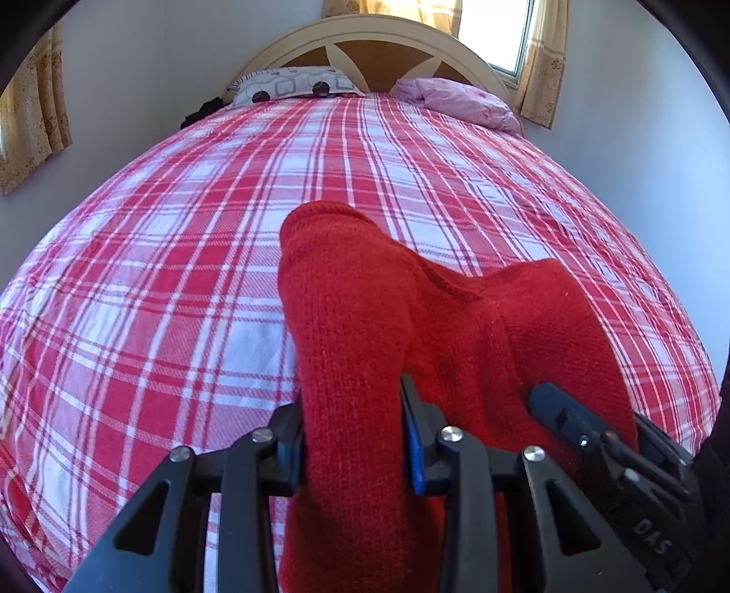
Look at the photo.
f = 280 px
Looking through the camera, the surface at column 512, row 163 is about 24 inches away.
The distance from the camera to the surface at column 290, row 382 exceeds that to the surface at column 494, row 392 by 2 inches.
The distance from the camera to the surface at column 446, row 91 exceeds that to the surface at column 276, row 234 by 26 inches.
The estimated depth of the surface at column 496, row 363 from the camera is 5 inches.
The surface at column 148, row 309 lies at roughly 8 inches from the camera.
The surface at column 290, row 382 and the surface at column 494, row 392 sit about 5 inches from each other.
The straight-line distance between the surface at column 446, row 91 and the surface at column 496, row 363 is 53 inches.
